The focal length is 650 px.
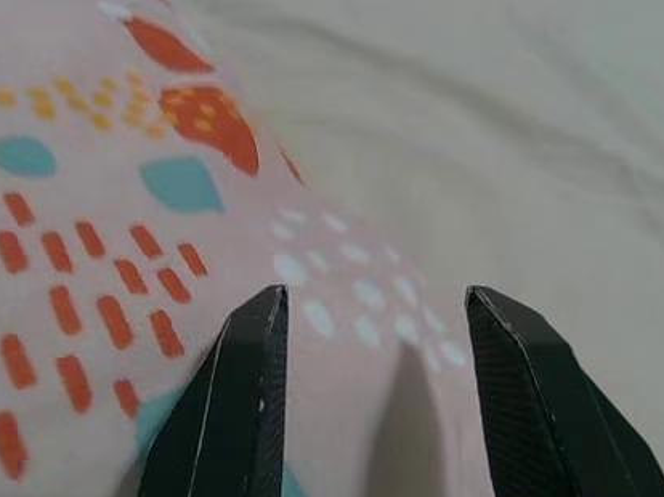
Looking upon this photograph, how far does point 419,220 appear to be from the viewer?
1.069ft

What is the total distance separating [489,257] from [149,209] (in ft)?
0.733

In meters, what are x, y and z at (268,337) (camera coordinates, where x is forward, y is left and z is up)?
(0.094, 0.009, -0.013)

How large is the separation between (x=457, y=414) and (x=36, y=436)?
82mm

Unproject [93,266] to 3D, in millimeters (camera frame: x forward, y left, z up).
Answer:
(110, 41, -3)

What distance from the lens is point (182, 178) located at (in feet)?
0.461

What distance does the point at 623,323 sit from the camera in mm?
310

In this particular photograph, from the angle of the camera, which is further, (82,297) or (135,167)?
(135,167)

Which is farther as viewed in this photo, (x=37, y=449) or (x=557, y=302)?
(x=557, y=302)

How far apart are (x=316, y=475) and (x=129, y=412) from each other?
1.32 inches

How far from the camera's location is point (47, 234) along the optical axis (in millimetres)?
110

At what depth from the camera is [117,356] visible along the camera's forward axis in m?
0.101

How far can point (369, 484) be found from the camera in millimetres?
119

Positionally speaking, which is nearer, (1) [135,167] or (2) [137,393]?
(2) [137,393]

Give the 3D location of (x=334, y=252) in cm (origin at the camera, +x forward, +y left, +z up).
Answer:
(14.7, -0.1, -0.1)

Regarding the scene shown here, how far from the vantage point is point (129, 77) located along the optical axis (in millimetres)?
156

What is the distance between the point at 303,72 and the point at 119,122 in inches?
9.93

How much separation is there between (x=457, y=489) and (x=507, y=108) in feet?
1.003

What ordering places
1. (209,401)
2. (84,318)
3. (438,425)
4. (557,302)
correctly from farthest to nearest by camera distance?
1. (557,302)
2. (438,425)
3. (84,318)
4. (209,401)

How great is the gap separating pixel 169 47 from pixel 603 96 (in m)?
0.327

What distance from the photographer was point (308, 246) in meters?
0.143

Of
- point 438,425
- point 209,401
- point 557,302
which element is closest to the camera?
point 209,401

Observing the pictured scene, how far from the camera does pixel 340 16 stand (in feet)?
1.390
